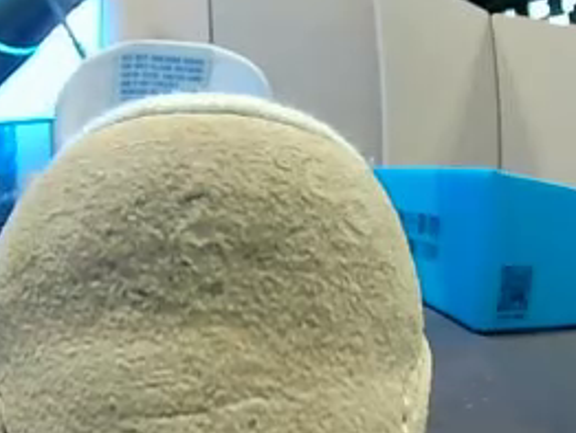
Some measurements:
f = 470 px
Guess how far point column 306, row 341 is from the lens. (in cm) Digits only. 6
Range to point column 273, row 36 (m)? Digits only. 1.88
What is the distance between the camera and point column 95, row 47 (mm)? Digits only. 1758
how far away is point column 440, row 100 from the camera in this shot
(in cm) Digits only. 199
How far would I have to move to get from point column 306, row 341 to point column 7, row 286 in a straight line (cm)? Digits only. 4
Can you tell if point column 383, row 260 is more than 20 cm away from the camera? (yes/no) No.
